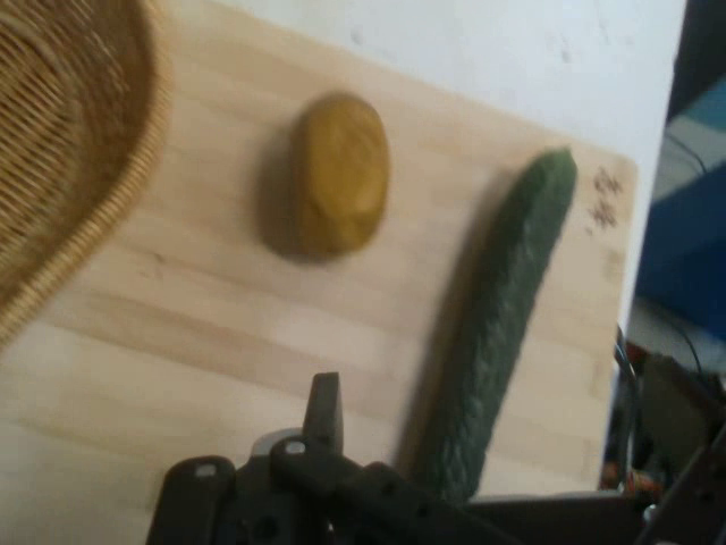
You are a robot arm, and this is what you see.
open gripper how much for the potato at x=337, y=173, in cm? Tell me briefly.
The real width of the potato at x=337, y=173 is roughly 5.1cm.

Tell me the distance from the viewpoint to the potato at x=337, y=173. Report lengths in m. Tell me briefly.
The distance from the camera to the potato at x=337, y=173 is 0.334m.

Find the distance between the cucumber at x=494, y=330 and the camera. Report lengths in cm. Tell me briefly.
The cucumber at x=494, y=330 lies at roughly 35.0cm from the camera.

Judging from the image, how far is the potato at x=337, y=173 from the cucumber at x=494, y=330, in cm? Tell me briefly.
A straight line from the potato at x=337, y=173 to the cucumber at x=494, y=330 would be 11.2cm long.

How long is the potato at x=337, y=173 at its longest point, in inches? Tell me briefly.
In real life, the potato at x=337, y=173 is about 3.4in long.

